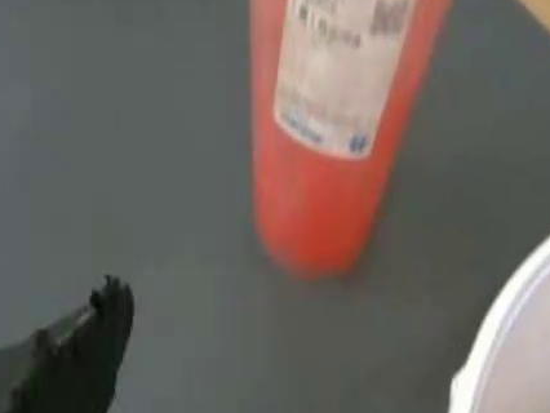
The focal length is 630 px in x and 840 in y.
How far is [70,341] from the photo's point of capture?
0.332 feet

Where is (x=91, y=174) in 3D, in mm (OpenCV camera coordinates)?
(-84, -10, 304)

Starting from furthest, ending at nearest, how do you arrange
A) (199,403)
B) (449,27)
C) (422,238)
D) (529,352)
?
(449,27), (422,238), (199,403), (529,352)

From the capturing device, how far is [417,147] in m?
0.332

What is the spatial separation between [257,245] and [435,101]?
12.6cm

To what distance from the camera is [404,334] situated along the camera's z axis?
0.277 meters

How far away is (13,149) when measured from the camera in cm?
30.7

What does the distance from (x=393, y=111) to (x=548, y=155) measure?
158mm

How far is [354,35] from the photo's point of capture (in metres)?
0.196

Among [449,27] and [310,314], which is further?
[449,27]

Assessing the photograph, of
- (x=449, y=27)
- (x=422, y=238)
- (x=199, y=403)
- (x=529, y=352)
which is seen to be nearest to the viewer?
(x=529, y=352)

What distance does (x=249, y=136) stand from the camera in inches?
12.74

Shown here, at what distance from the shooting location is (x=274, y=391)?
260mm

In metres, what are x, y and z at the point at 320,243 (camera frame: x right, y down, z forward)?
(0.020, 0.012, 0.271)

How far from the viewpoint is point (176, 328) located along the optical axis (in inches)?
10.63

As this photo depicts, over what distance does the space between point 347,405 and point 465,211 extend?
0.106 metres

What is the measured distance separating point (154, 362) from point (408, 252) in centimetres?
12.4

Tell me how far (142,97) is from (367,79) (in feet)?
0.510

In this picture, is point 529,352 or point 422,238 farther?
point 422,238

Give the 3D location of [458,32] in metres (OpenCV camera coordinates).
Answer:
(0.111, -0.078, 0.377)

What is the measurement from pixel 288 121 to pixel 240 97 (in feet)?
0.354

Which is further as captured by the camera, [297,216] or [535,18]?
[535,18]

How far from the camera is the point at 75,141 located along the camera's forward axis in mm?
312
